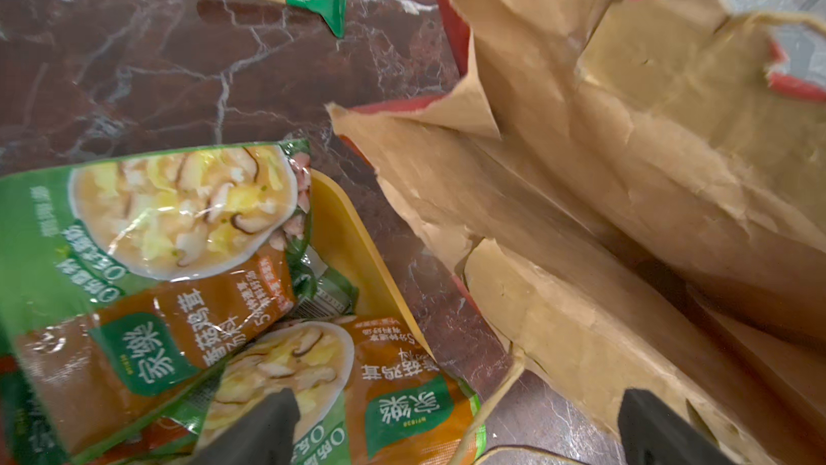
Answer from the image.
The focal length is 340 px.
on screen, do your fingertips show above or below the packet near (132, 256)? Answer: below
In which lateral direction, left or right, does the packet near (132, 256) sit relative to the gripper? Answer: left
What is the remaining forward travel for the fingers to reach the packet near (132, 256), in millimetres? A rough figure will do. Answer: 81
